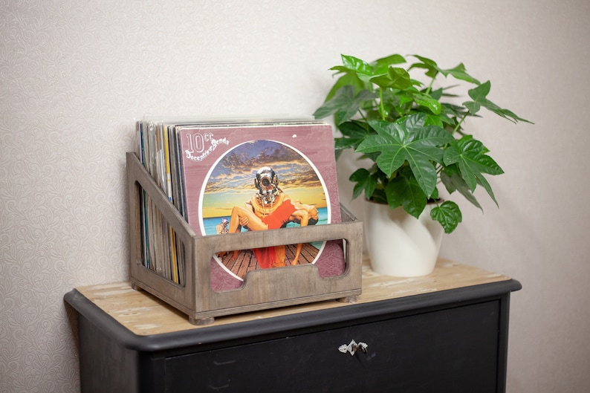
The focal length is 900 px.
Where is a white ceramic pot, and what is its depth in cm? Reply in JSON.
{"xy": [401, 241], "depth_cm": 198.0}
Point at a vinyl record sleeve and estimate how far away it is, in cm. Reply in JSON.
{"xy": [241, 192], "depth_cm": 171.6}
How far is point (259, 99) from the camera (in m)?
2.073
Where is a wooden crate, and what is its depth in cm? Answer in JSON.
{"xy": [254, 281], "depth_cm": 168.0}
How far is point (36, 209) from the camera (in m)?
1.858
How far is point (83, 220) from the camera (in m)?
1.906
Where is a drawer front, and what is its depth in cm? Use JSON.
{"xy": [380, 368], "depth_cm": 179.1}
